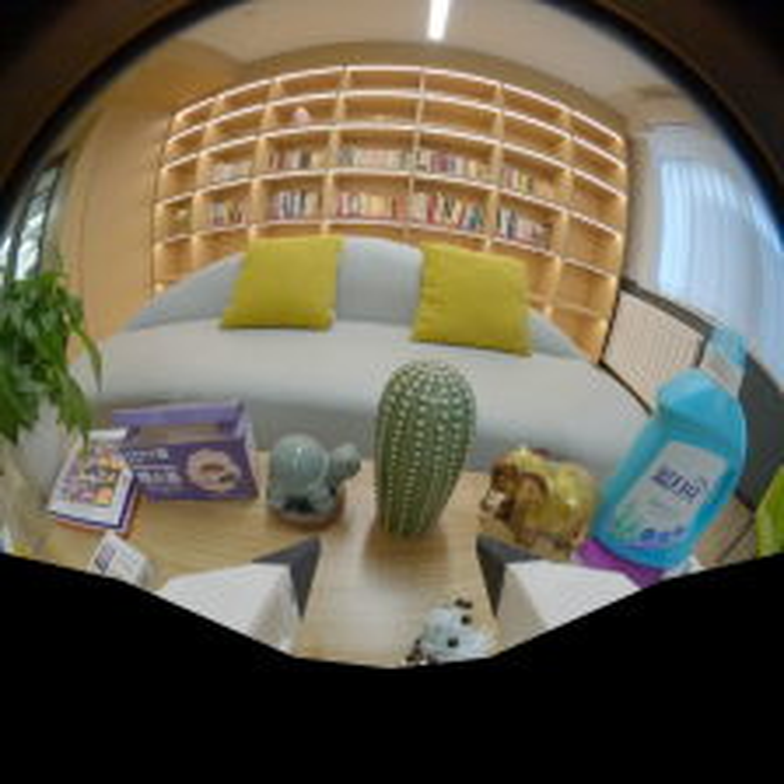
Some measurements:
Give the depth of the cactus @ (425, 421) relative to the camera.
A) 13.5 cm
B) 22.4 cm
C) 8.2 cm
D) 37.2 cm
=> B
I'd like to know the width of the cactus @ (425, 421).
A) 11.6 cm
B) 7.4 cm
C) 4.7 cm
D) 18.2 cm
=> B
